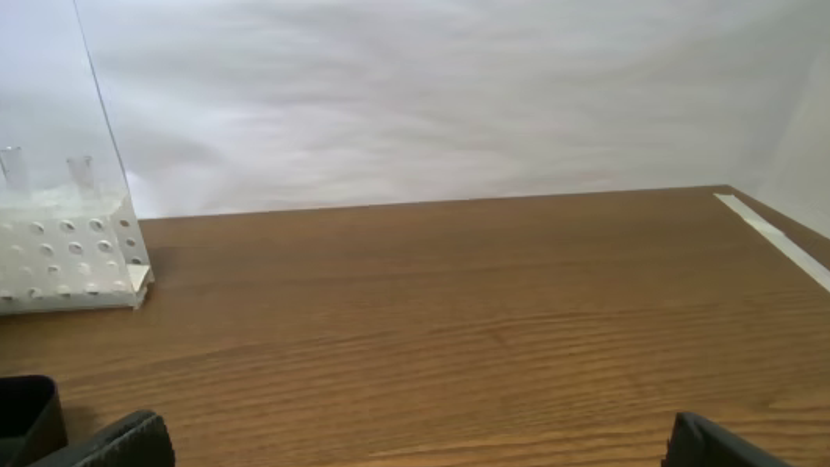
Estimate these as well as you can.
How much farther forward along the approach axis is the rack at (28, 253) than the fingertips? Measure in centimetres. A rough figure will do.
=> Approximately 26 centimetres
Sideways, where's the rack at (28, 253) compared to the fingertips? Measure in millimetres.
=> Left: 329 millimetres
